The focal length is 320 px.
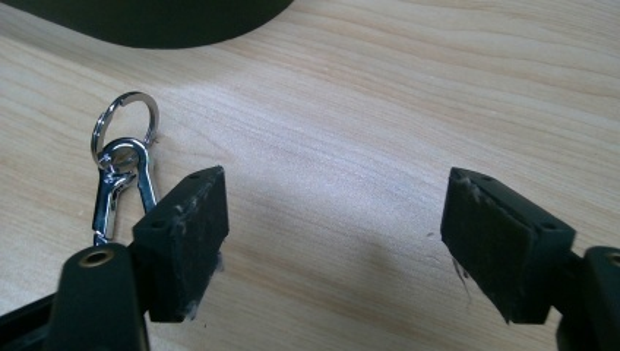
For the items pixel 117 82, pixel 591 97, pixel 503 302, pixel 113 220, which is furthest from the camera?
pixel 591 97

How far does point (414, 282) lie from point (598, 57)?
0.168 m

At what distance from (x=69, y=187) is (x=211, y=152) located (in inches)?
2.07

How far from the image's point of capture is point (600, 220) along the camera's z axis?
0.457ft

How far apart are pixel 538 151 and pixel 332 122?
0.323 feet

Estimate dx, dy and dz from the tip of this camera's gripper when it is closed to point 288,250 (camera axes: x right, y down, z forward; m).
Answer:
(-0.017, 0.022, 0.007)

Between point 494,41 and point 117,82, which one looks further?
point 494,41

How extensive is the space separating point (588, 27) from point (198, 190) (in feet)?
0.762

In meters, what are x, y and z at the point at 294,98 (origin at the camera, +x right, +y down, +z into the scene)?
(-0.007, -0.034, 0.143)

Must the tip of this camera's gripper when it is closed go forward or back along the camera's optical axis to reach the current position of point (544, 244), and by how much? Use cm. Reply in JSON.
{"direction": "back", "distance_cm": 4.8}

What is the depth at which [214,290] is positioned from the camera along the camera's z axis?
0.111 m

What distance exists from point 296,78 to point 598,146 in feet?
0.491

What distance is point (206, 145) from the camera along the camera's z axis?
0.130 meters

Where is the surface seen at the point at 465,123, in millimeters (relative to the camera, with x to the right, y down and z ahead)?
(73, -24, 149)

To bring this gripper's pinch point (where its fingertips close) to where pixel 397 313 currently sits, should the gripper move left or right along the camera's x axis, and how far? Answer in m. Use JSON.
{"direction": "right", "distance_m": 0.023}

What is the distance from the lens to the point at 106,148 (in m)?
0.116

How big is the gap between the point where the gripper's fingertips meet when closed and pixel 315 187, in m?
0.018

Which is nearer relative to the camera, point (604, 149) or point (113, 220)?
point (113, 220)

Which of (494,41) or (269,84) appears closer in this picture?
(269,84)

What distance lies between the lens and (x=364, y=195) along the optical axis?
0.130 metres

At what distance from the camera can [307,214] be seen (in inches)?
4.91

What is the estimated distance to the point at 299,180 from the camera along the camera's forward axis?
0.129 meters

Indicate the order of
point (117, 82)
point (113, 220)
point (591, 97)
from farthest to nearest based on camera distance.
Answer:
point (591, 97) > point (117, 82) > point (113, 220)

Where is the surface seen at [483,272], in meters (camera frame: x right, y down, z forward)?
(0.043, 0.024, 0.079)

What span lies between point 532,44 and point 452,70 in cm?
5.5

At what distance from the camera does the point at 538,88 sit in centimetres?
16.2

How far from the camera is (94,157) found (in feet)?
0.369
